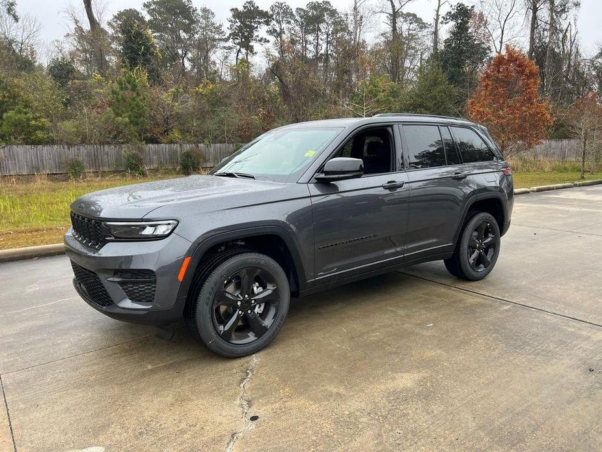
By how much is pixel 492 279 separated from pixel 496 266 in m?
0.67

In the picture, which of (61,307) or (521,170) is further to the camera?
(521,170)

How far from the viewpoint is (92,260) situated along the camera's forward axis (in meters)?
3.01

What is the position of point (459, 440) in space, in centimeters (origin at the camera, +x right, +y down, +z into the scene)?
(88, 119, 240)

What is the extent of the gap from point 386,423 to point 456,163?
10.4 feet

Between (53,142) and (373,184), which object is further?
(53,142)

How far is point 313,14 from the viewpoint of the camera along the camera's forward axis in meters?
38.8

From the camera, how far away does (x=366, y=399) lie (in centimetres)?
280

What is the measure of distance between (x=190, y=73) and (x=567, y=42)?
31758 millimetres

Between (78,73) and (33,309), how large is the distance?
30590 millimetres

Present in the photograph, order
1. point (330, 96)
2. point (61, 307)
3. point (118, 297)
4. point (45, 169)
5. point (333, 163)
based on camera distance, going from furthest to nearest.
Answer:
point (330, 96)
point (45, 169)
point (61, 307)
point (333, 163)
point (118, 297)

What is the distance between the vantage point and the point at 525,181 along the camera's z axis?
691 inches

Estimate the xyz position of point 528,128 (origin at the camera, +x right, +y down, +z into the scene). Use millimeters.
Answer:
(8623, -3683, 16344)

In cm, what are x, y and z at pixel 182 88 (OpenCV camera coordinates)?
(-738, -858, 2691)

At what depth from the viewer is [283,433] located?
2490mm

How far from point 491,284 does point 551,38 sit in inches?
1505

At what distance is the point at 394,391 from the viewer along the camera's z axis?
2.89 meters

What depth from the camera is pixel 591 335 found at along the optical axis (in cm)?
369

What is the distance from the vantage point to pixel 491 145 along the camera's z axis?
5336mm

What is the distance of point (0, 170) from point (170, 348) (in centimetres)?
2147

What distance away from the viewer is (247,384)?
2996 mm

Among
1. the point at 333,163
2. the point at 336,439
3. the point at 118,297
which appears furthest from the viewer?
the point at 333,163

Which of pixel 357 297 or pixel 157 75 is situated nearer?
pixel 357 297
